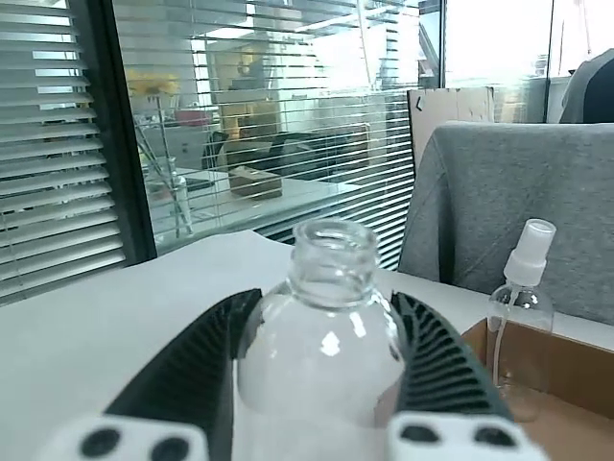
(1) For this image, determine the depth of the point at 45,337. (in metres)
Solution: Around 0.469 metres.
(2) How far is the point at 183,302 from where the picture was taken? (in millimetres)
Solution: Around 536 millimetres.
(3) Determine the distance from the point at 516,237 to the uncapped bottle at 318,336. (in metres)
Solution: Around 0.465 metres.
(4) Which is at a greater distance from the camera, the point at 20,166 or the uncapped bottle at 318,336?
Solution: The point at 20,166.
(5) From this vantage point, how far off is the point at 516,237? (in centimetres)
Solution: Around 50.3 centimetres.
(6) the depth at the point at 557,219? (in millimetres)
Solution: Around 453 millimetres.
